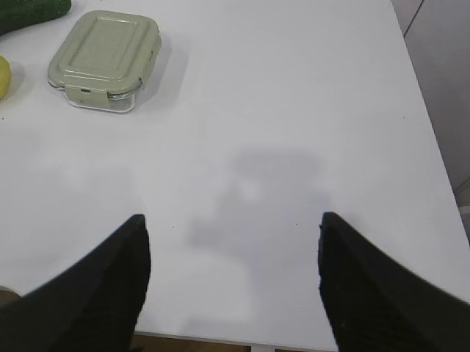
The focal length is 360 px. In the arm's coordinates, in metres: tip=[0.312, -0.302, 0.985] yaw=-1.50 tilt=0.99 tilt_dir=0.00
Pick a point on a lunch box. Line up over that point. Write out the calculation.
Lunch box: pixel (105, 59)
Where the gripper would land: (202, 332)
Gap right in the picture ≈ -0.119 m
Gap up in the picture ≈ 0.275 m
Picture right, in the arm's axes = (cos(yaw), sin(yaw)) = (cos(-1.50), sin(-1.50)) = (0.071, -0.997)
Picture up, in the arm's axes = (-sin(yaw), cos(yaw)) = (0.997, 0.071)
Move = gap right × picture right + gap up × picture up = -0.119 × (0.071, -0.997) + 0.275 × (0.997, 0.071) = (0.266, 0.138) m
Target = tip + move = (0.312, -0.302) + (0.266, 0.138) = (0.578, -0.164) m
Length of the move = √(0.266² + 0.138²) = 0.300 m
Lined up to begin with (within 0.02 m)? 0.300 ≥ 0.02, so no
